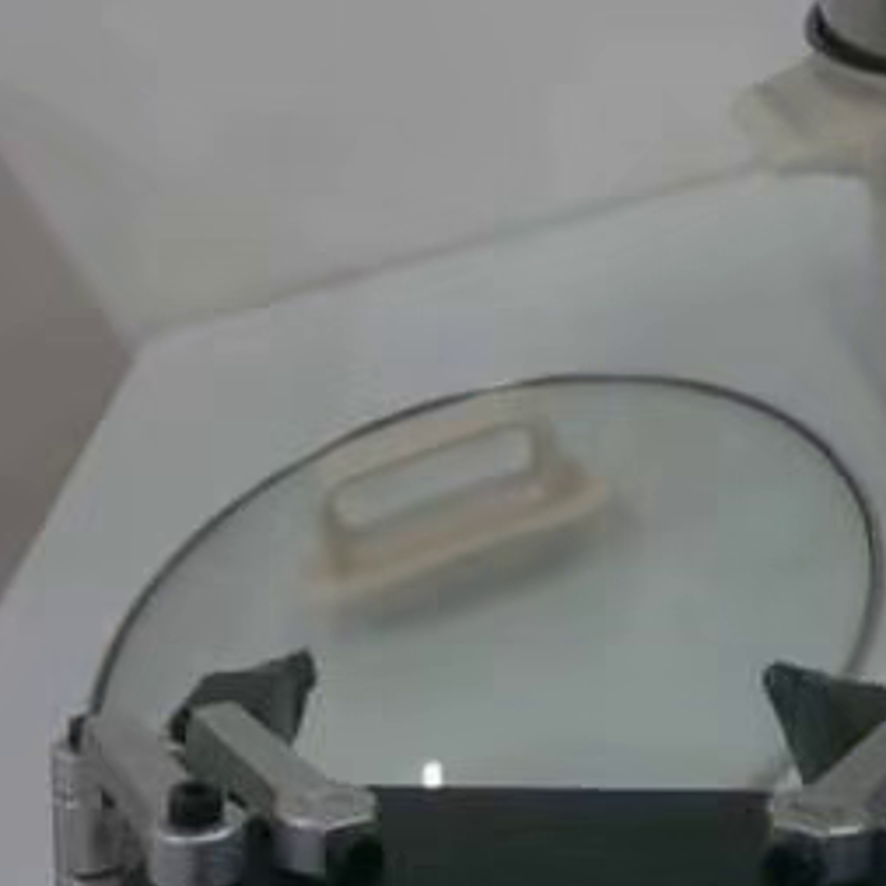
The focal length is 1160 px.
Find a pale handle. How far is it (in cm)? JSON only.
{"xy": [481, 520], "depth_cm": 39.4}
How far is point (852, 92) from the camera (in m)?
0.348
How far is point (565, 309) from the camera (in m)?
0.600
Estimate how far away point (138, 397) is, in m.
0.651
